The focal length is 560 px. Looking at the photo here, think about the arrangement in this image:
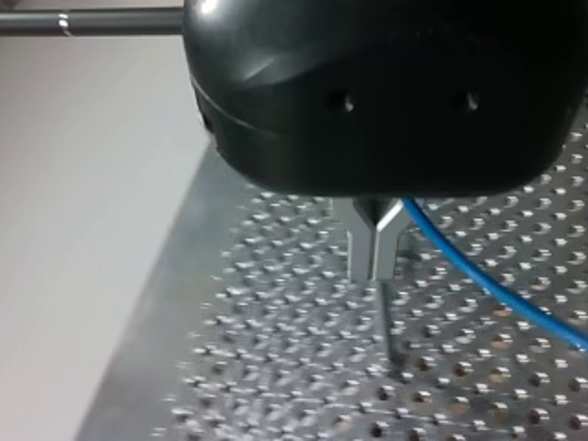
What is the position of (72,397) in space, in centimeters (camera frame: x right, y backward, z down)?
(-14.2, -36.8, 11.4)

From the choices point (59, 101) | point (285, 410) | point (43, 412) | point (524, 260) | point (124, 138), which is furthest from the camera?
point (59, 101)

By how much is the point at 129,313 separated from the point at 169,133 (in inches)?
7.69

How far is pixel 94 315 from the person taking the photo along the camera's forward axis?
407mm

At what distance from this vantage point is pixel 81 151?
52.4 centimetres

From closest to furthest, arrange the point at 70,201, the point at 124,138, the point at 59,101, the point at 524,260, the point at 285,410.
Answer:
the point at 285,410 < the point at 524,260 < the point at 70,201 < the point at 124,138 < the point at 59,101

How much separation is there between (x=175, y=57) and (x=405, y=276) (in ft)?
1.20

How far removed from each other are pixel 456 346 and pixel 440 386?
2.5 cm

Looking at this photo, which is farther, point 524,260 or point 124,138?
point 124,138

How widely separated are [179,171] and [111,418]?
212mm

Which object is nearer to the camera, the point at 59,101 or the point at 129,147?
the point at 129,147

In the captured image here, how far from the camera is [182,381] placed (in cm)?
33.5

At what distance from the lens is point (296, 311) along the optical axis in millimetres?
346

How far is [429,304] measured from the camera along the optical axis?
1.100ft

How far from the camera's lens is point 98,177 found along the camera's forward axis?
0.50m

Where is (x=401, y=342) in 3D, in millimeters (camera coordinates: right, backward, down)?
(62, -319, 71)

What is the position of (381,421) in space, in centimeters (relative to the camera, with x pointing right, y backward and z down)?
(4.7, -29.6, 10.8)

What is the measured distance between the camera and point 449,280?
33.6 cm

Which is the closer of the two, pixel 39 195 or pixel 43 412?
pixel 43 412

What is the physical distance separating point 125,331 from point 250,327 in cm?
8.3

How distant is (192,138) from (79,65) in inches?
7.70

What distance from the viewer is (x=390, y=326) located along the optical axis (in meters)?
0.32

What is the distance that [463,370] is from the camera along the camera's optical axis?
0.31 metres
